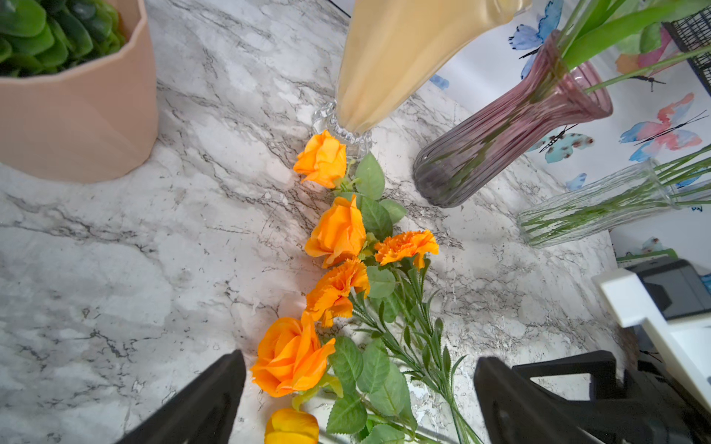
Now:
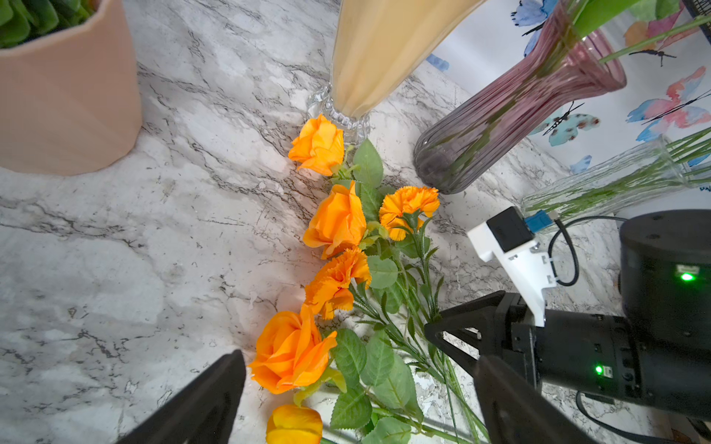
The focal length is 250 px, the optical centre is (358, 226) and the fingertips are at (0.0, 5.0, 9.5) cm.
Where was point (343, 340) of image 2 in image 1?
[341, 348]
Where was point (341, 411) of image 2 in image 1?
[337, 416]
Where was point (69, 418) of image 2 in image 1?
[79, 414]
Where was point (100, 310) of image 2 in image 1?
[112, 311]
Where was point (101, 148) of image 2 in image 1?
[118, 158]
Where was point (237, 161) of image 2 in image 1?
[245, 172]
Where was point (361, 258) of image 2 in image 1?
[361, 268]
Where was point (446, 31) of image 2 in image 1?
[445, 60]
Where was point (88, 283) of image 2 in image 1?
[102, 285]
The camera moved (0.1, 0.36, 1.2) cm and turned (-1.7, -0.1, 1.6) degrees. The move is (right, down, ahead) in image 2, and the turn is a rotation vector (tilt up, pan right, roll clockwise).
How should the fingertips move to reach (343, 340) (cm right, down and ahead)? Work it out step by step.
Match in image 1: (341, 348)
Lens distortion: small
Corrected for the turn = (341, 348) rotated by (1.7, 0.1, -1.6) degrees = (345, 339)
Disparity in x = 345 - 343 = 2 px, too small to triangulate
Estimated depth ≈ 22.2 cm
Right of the camera ≈ -1.4 cm
Down from the camera ≈ 9.6 cm
From the fingertips = (right, down, depth) - fingertips = (-1.4, 9.6, 22.2) - (0.0, 5.0, 9.5) = (-1.4, 4.6, 12.7) cm
Would the fingertips close on that exact spot? no
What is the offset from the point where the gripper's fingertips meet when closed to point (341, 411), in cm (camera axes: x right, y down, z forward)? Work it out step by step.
Match in image 1: (337, 416)
Lens distortion: small
Corrected for the turn = (337, 416) rotated by (1.7, 0.1, -1.6) degrees = (343, 405)
Disparity in y = 405 - 411 = -6 px, too small to triangulate
Estimated depth ≈ 20.5 cm
Right of the camera ≈ -1.4 cm
Down from the camera ≈ 14.3 cm
From the fingertips = (right, down, depth) - fingertips = (-1.4, 14.3, 20.5) - (0.0, 5.0, 9.5) = (-1.4, 9.3, 11.0) cm
Would the fingertips close on that exact spot? no
